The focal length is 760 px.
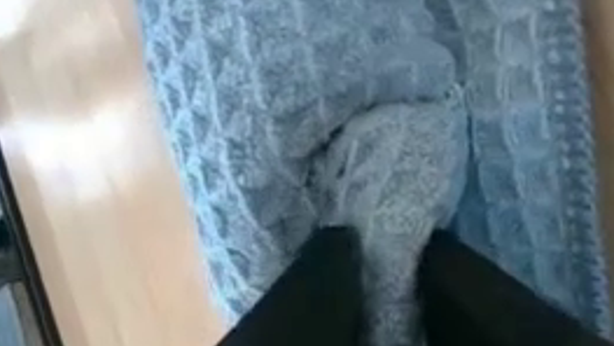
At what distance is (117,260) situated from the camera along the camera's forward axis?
0.264 meters

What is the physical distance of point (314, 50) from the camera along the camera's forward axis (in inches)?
3.83

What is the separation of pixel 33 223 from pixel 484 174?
0.301 meters

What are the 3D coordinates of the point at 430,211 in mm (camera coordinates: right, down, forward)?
(15, 5, 94)

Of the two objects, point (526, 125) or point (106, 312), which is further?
point (106, 312)

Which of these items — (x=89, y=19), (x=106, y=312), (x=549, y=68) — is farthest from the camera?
(x=106, y=312)

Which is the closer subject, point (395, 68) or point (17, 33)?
point (395, 68)

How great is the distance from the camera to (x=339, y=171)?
3.91 inches

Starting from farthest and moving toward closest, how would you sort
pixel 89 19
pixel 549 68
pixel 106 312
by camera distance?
pixel 106 312 > pixel 89 19 > pixel 549 68

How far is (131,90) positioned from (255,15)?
0.127 meters

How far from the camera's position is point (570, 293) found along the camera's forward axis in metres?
0.094

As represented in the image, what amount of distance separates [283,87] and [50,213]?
25.5cm

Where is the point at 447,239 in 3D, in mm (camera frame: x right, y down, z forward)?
(18, 8, 95)

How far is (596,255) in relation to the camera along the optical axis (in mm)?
91

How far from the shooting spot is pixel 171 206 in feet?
0.700

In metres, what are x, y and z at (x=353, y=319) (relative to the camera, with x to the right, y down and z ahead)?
(0.005, 0.014, 0.075)

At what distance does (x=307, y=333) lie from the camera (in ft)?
0.231

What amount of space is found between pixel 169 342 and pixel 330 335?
178mm

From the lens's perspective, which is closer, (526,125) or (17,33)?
(526,125)

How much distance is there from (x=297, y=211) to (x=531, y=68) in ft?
0.117

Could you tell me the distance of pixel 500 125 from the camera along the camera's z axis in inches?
3.70

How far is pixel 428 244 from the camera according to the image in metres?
0.096

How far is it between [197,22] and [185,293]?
12.9cm
